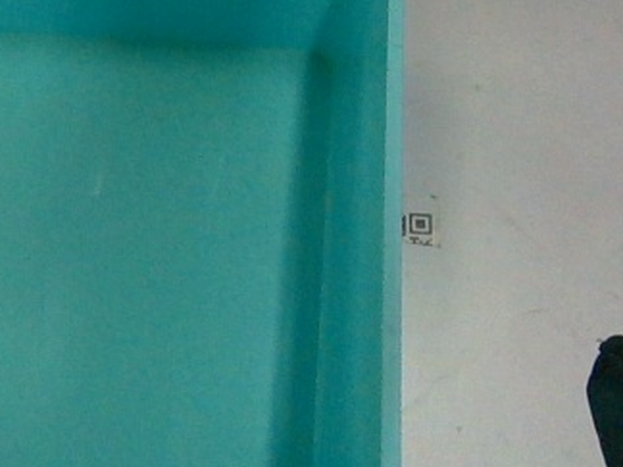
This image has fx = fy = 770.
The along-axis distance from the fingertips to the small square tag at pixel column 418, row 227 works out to 0.15 m.
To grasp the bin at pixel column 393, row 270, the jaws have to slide right.
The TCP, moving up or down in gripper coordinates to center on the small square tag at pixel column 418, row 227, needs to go 0.08 m down.
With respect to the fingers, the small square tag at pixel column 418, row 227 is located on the right.
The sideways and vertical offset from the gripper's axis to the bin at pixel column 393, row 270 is 0.03 m right and 0.03 m down.
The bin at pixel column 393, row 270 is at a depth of 0.16 m.
